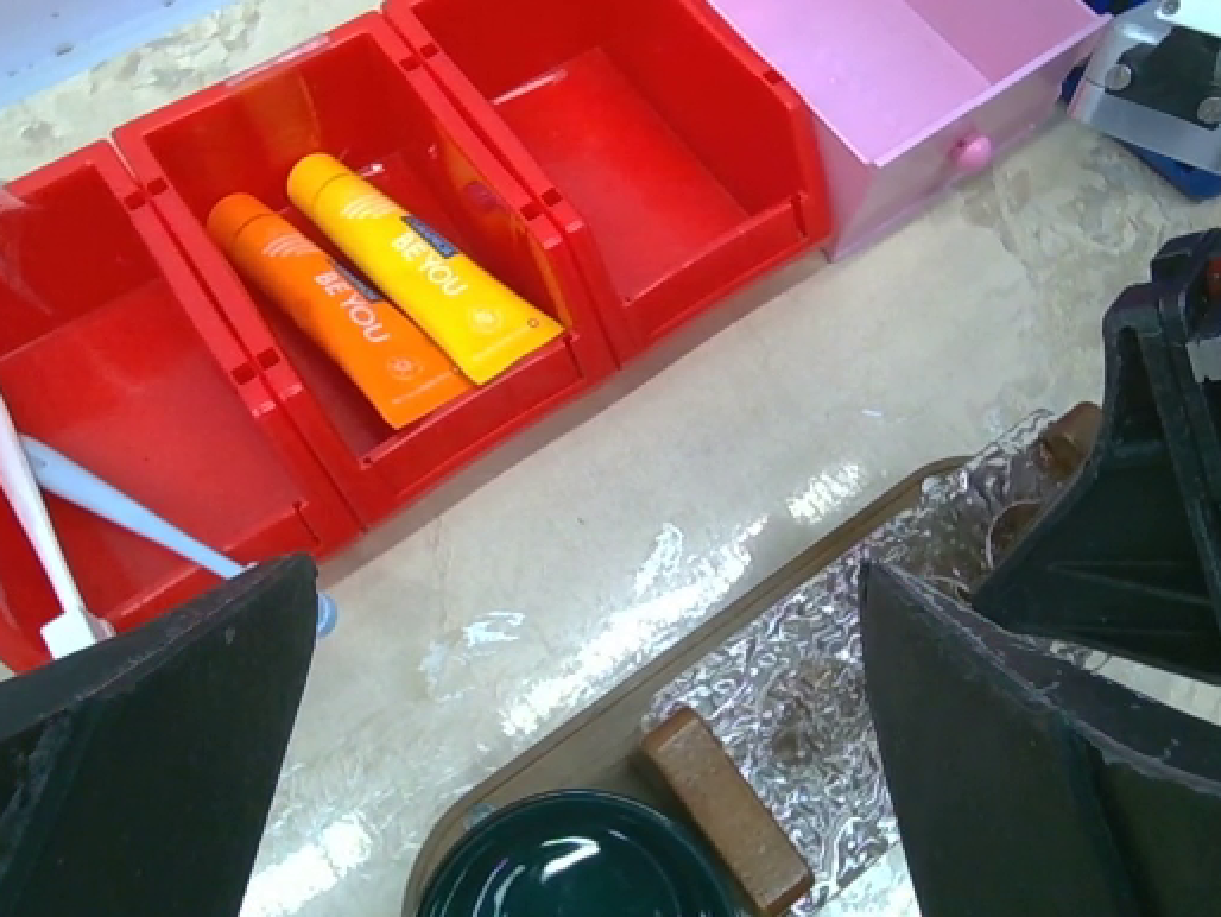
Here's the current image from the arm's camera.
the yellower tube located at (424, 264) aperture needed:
3.4 cm
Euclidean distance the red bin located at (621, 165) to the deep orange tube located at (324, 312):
16.9 cm
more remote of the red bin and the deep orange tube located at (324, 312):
The red bin
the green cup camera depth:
29.8 cm
